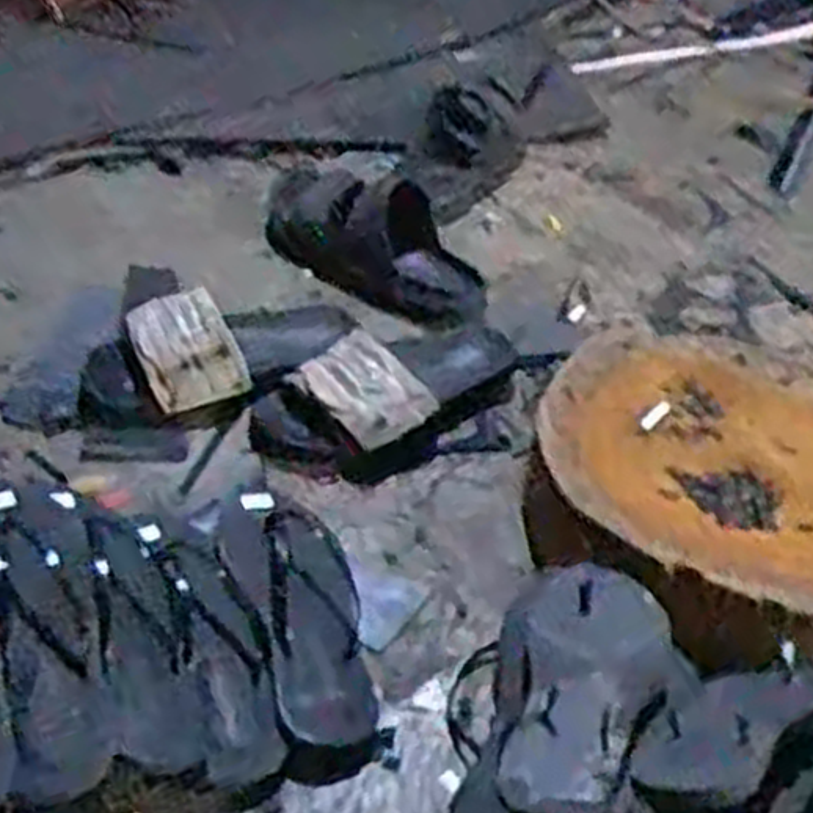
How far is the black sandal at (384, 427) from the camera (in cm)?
108.3
